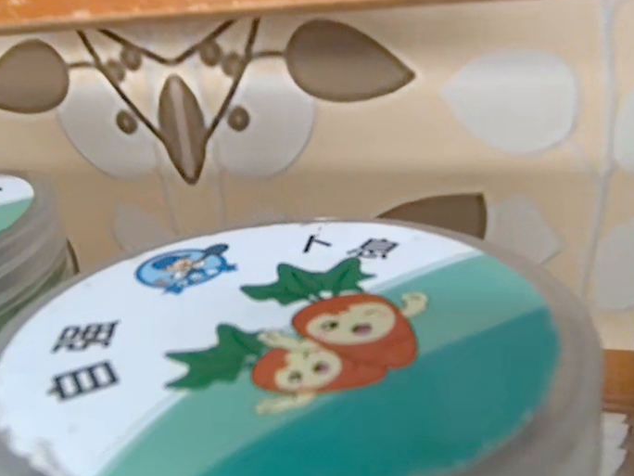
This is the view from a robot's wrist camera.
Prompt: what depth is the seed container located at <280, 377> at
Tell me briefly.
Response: Its depth is about 6.7 centimetres.

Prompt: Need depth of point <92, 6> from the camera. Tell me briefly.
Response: 9.1 centimetres.

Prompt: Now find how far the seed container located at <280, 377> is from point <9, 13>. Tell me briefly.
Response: Straight line: 7.0 centimetres.

